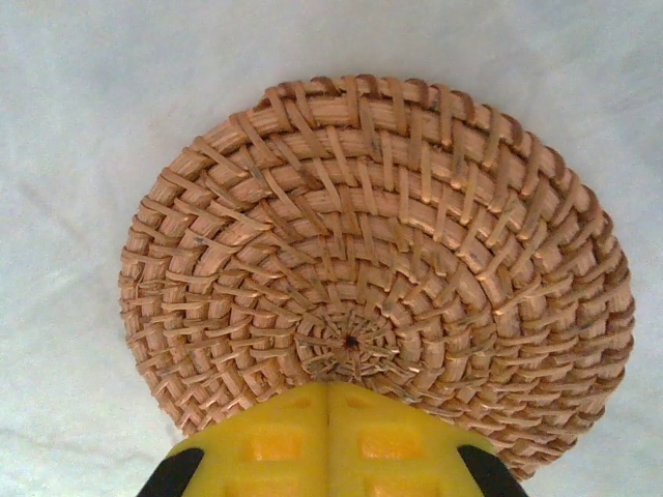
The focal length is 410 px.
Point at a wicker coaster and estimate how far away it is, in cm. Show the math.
Pixel: (373, 269)
Endpoints: (129, 233), (633, 302)
Size in pixels = sqrt((633 - 129)^2 + (302 - 233)^2) = 509 px
Physical size: about 10.2 cm
Distance = focal length * physical size / size in pixels = 410 * 10.2 / 509 = 8.2 cm
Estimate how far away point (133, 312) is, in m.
0.090
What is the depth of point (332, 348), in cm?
8.9
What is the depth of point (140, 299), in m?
0.087
